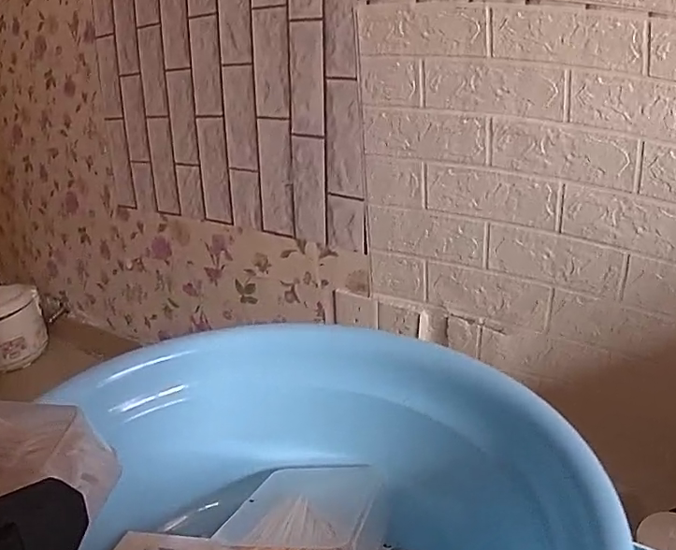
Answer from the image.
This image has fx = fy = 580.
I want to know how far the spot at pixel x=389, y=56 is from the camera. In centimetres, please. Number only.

77.4

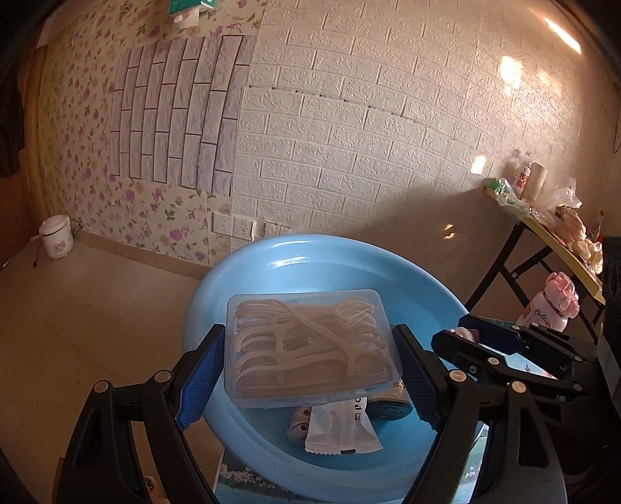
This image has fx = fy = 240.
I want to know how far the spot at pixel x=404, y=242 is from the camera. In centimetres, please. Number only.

84.7

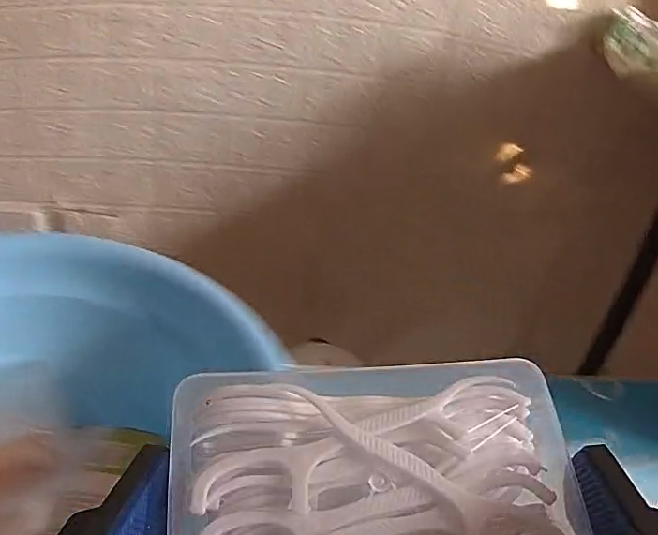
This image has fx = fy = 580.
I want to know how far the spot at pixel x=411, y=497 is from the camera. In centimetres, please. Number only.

10.0

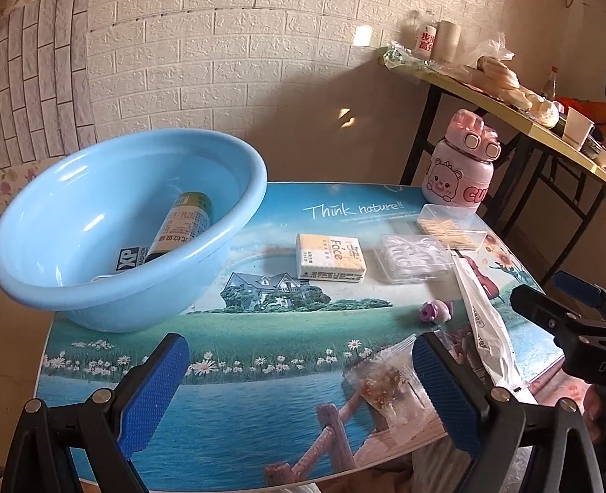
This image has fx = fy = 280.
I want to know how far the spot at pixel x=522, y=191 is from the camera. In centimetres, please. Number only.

117.7

